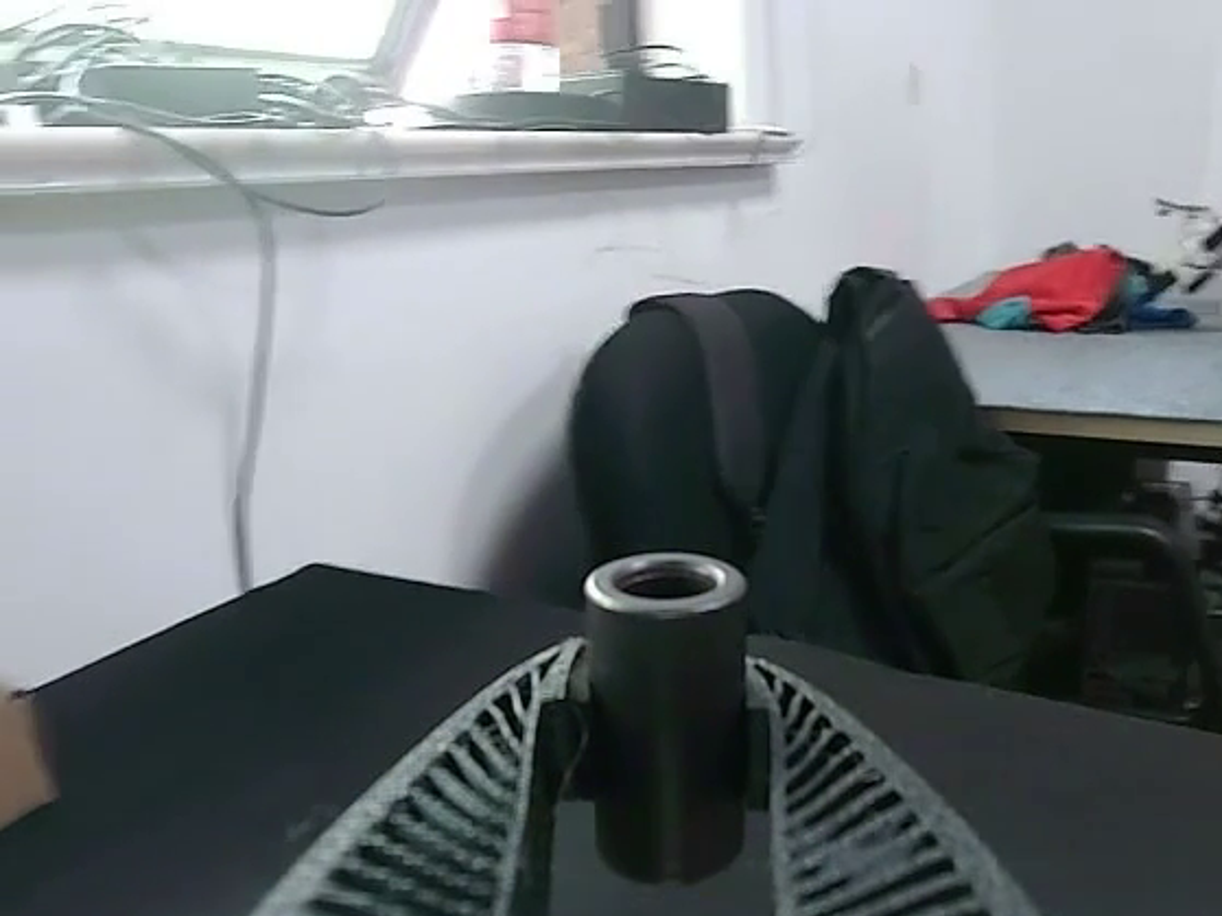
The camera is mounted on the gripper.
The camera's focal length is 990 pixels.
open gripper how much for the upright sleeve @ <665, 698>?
2.0 centimetres
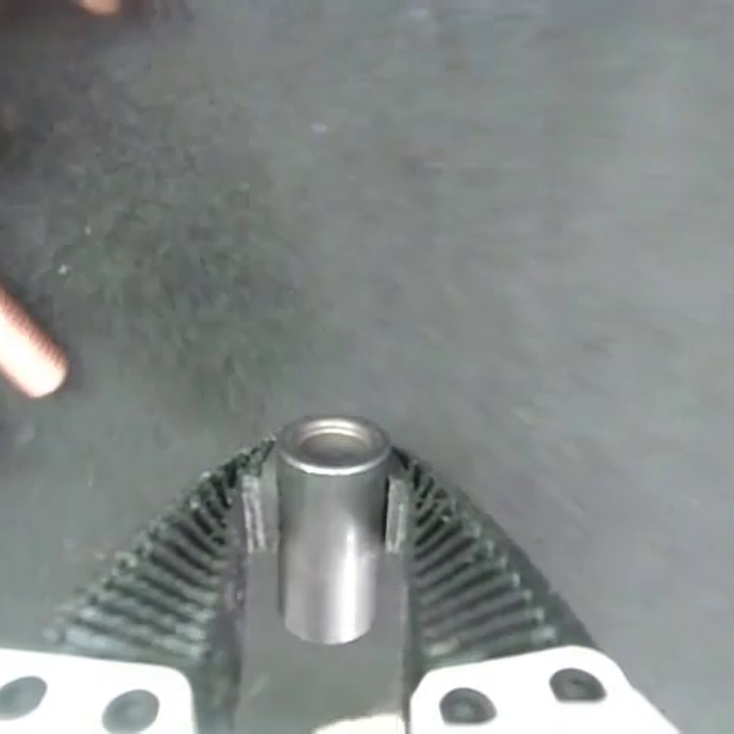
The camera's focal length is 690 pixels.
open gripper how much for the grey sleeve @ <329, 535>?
1.8 centimetres
